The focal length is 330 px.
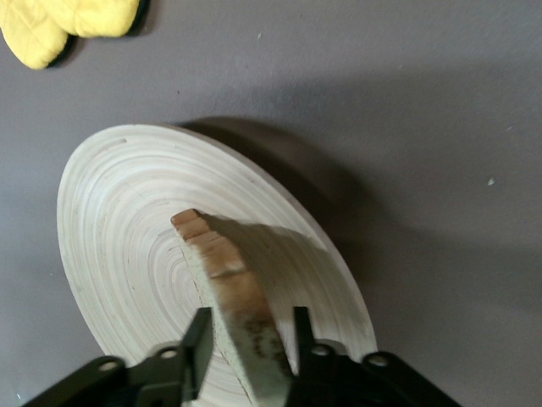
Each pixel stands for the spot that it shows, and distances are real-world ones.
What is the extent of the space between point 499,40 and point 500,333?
15.2 centimetres

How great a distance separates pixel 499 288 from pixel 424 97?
0.110 metres

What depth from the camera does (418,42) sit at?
15.6cm

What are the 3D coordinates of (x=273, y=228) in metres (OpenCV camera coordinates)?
(0.000, 0.014, 0.196)

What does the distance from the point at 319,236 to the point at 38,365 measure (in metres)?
0.674

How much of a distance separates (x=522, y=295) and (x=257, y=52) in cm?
20.0

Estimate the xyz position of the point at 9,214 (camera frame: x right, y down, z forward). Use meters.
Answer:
(-0.361, 0.014, 0.445)

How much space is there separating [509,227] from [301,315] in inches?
4.48

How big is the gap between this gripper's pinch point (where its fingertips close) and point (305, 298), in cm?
5.2

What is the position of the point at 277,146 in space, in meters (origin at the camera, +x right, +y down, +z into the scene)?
(0.003, -0.038, 0.213)

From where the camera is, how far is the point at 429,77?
0.520 ft

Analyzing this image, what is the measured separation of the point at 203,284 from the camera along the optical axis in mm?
178

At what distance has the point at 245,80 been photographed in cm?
20.8

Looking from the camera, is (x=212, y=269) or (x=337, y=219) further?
(x=337, y=219)

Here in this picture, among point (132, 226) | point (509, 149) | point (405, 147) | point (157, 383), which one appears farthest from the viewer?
point (132, 226)

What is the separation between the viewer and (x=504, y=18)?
13.8 centimetres

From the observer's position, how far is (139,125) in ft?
0.680

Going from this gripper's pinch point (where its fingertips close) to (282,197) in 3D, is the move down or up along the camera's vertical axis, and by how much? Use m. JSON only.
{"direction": "up", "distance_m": 0.064}

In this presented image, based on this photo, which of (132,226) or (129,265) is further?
(129,265)

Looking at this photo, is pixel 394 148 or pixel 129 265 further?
pixel 129 265

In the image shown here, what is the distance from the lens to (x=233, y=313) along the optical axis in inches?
5.69

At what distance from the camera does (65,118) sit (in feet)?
1.029

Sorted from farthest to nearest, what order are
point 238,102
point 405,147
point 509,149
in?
point 238,102
point 405,147
point 509,149

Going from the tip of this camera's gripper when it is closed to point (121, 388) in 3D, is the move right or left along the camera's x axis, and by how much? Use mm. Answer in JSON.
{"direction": "left", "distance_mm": 38}

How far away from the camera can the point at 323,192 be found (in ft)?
0.680

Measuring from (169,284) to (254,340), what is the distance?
0.574 feet

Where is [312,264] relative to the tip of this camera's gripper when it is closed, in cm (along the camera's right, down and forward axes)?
(3.3, -2.6, 2.2)
